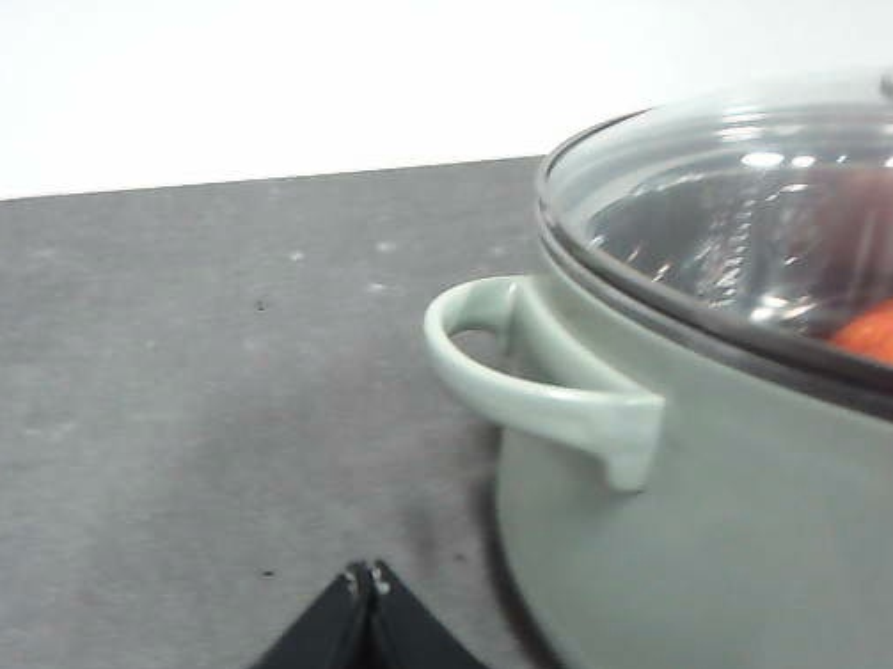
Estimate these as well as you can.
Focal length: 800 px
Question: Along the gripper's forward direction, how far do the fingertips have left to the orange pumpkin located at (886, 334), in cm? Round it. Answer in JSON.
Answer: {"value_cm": 11}

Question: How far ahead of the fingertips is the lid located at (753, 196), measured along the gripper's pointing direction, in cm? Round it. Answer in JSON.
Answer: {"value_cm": 19}

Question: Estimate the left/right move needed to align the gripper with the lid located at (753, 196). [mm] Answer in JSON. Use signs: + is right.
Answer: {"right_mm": 141}

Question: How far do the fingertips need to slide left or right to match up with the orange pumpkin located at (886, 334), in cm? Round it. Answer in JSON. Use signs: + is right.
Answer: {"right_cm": 15}

